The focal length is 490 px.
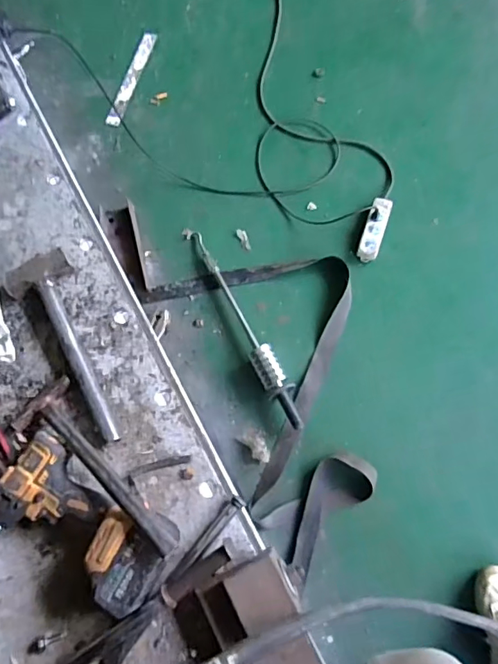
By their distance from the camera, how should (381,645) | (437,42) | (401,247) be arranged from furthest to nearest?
(437,42) → (401,247) → (381,645)

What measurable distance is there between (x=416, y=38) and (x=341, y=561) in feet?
5.160

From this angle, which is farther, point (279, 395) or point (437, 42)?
point (437, 42)

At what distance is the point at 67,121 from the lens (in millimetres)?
1548

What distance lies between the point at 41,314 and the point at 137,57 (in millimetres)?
1231

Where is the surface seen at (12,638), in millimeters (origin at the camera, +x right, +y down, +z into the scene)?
(-314, 407, 649)

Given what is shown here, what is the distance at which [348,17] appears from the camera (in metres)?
1.629

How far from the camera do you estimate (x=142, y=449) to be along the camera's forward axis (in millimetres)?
708

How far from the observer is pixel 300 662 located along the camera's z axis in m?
0.603

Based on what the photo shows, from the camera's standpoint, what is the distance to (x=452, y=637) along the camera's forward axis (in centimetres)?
106.6

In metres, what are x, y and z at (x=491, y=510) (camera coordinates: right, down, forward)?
(0.548, 0.404, 1.105)

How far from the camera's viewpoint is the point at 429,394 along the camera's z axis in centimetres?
117.8

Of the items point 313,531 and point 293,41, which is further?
point 293,41

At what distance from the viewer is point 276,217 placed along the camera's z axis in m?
1.388

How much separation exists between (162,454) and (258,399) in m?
0.551

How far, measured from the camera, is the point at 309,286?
4.276ft

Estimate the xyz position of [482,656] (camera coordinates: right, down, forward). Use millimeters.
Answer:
(499, 694, 1045)

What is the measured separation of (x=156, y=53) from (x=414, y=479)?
1.527 m

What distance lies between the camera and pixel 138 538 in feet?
1.978

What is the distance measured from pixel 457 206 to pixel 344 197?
0.315 meters

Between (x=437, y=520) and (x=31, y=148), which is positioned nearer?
(x=31, y=148)

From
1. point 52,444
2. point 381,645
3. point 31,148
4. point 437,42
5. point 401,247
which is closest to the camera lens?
point 52,444

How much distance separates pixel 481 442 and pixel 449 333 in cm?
27.1
